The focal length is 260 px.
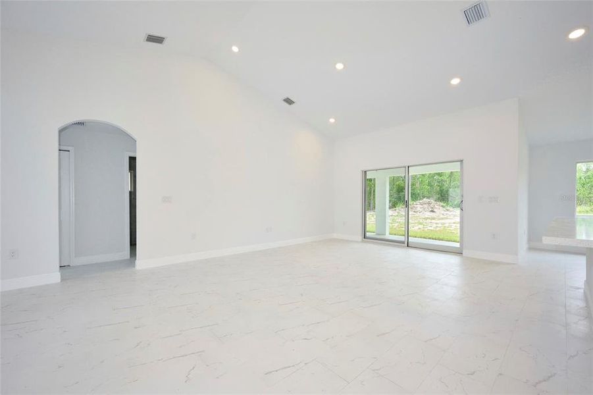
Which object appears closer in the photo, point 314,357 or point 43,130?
point 314,357

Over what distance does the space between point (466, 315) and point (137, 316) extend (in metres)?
3.42

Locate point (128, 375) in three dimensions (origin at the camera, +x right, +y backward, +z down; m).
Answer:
(-1.15, -1.78, 1.22)

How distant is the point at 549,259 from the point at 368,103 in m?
4.98

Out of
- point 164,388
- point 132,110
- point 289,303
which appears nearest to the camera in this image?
point 164,388

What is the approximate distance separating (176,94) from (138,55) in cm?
81

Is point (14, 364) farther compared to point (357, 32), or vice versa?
point (357, 32)

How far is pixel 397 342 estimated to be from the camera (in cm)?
219

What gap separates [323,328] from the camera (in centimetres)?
242

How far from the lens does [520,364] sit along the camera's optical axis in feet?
6.25

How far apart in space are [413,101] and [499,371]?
16.5 ft

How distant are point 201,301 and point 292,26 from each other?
4.20 meters

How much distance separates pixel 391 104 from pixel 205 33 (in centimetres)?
395

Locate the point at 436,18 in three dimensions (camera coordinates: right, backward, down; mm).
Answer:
(1898, -3523, -2419)

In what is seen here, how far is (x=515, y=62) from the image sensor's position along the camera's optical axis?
4.02 m

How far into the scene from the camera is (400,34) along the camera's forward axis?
12.7 ft

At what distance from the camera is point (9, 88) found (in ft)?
11.6

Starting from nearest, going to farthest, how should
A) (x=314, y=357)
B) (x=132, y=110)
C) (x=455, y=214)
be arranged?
(x=314, y=357), (x=132, y=110), (x=455, y=214)

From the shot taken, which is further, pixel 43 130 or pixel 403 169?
pixel 403 169

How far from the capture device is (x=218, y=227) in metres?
5.53

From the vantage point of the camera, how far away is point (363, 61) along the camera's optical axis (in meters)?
4.59

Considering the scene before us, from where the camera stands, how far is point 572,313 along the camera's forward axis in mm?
2793

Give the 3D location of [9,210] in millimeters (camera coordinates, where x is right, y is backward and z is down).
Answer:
(-3898, -3535, 174)
